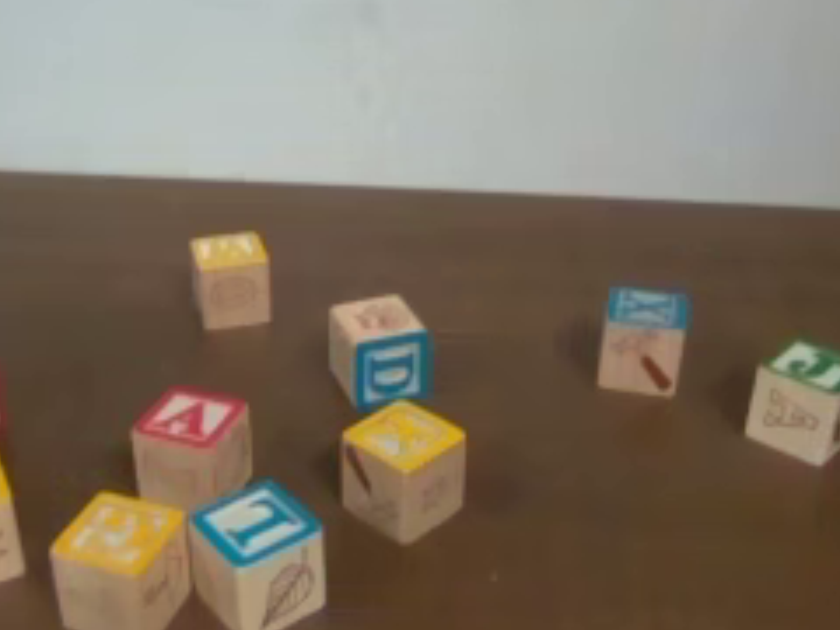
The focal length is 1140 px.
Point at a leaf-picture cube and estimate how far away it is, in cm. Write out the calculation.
Location: (404, 442)
Edges: (406, 404), (406, 540)
Apparent span = 540 - 404 = 136 px
True span ~ 4.5 cm
Depth = focal length * true span / apparent span = 1140 * 4.5 / 136 = 37.7 cm
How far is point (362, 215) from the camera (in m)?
0.613
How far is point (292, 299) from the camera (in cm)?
53.0
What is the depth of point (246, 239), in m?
0.512
